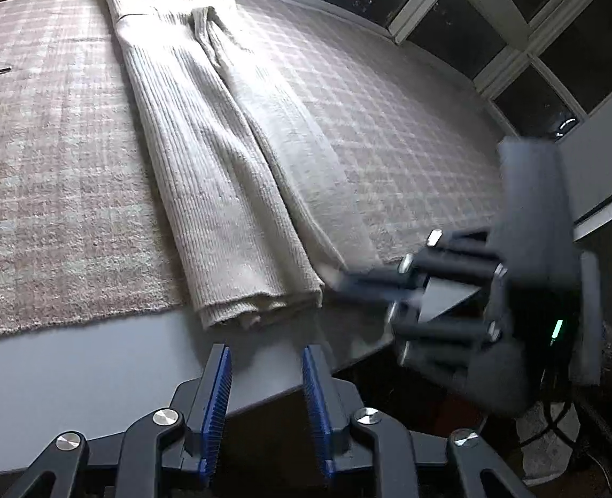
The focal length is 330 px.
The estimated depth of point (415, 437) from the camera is 3 in.
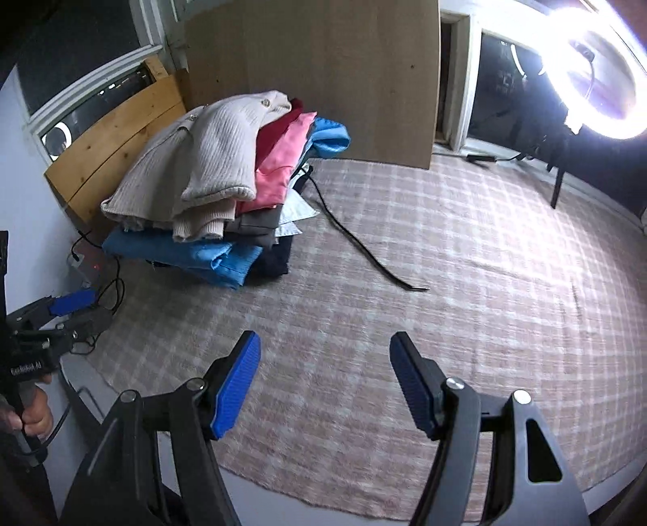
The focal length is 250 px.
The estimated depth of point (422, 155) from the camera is 17 in.
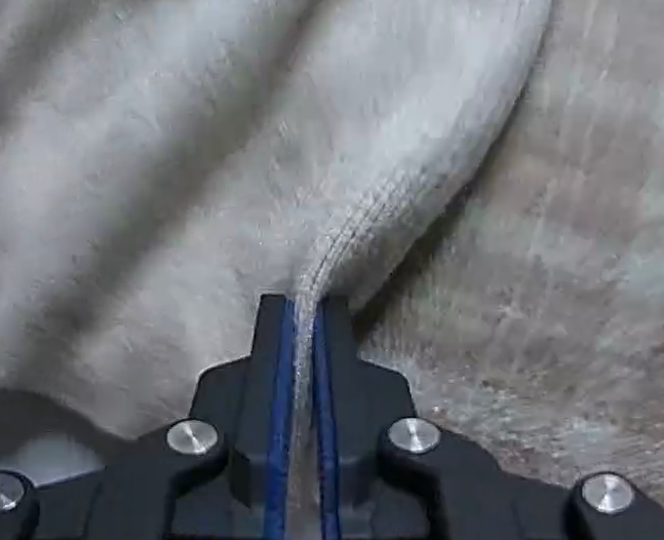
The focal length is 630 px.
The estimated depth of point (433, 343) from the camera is 6 in.
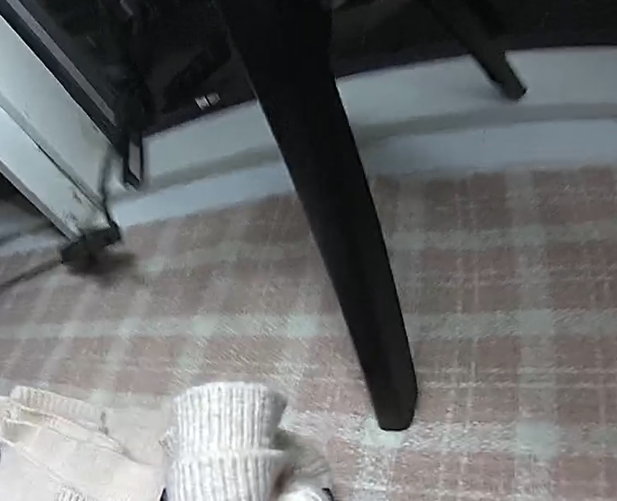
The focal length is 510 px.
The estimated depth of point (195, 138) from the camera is 11 in.
